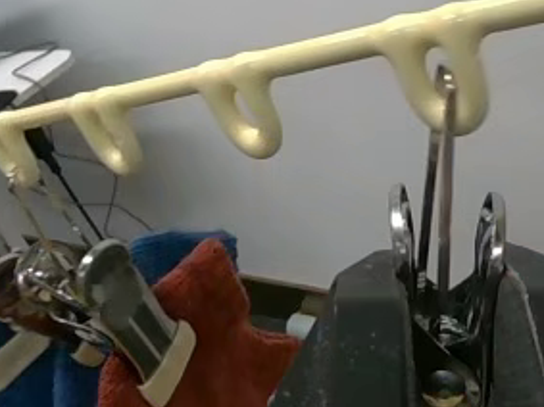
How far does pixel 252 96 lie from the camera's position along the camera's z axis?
13.2cm

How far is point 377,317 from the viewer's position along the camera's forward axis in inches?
3.13

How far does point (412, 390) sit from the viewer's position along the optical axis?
0.228ft

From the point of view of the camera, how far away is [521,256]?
89mm

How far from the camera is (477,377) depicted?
0.094 metres

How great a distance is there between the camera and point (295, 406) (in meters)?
0.071

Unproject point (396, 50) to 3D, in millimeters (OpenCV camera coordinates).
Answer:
(19, -23, 113)

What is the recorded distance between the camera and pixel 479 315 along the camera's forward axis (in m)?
0.093

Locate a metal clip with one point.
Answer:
(437, 221)

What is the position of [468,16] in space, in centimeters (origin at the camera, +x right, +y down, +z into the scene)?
(2.8, -2.7, 10.5)

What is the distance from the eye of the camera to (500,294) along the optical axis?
8.7cm
